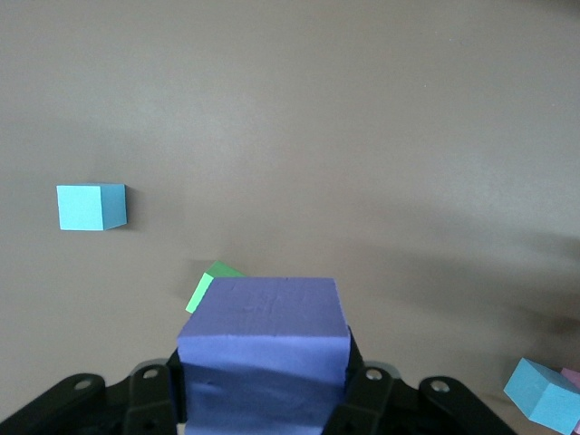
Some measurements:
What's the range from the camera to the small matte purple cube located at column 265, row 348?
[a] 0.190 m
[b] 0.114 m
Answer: [b] 0.114 m
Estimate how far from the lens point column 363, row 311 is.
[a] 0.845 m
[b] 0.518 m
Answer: [b] 0.518 m
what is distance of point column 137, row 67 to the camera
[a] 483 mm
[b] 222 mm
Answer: [a] 483 mm
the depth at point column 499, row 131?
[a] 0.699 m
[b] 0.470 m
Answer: [b] 0.470 m
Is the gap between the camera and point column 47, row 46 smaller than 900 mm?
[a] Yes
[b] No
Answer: [a] Yes
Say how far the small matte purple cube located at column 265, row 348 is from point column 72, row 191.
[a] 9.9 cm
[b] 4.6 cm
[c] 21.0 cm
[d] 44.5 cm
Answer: [d] 44.5 cm
